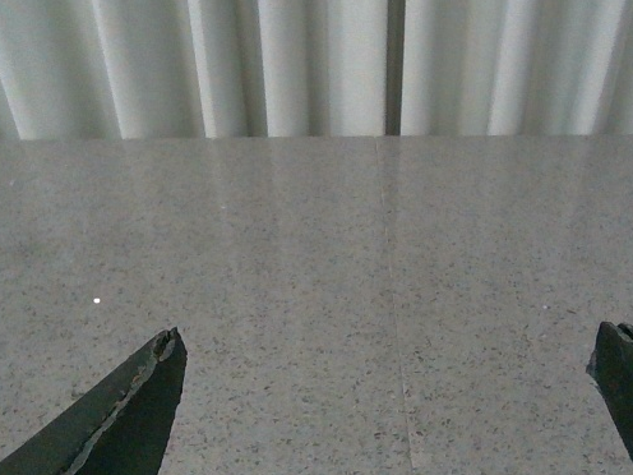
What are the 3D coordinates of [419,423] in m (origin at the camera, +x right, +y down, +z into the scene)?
(0.057, 0.102, 0.279)

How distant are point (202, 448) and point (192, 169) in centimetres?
38.0

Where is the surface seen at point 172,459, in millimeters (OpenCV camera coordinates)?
(-74, 115, 266)

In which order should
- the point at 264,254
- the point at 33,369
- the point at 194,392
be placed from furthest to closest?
the point at 264,254
the point at 33,369
the point at 194,392

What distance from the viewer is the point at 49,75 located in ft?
2.22

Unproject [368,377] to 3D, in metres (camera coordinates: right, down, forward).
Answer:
(0.031, 0.085, 0.308)

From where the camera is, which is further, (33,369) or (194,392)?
(33,369)

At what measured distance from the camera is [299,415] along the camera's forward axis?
0.940 feet

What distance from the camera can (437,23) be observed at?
2.004ft

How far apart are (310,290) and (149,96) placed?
0.44 m

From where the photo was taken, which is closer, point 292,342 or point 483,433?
point 483,433

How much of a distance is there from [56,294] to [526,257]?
0.37 m

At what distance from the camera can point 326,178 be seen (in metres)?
0.56

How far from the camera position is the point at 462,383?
30.2 cm

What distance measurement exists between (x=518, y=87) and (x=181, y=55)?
0.45 m

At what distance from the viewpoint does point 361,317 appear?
1.168 ft

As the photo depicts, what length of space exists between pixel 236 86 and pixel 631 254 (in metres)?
0.50

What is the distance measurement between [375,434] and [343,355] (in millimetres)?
62

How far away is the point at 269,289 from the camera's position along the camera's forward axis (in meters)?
0.39

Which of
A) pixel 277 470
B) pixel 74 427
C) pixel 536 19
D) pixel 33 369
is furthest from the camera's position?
pixel 536 19

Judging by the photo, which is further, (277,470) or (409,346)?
(409,346)

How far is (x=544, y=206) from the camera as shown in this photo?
49.0 cm

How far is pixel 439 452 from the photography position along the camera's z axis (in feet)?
0.86
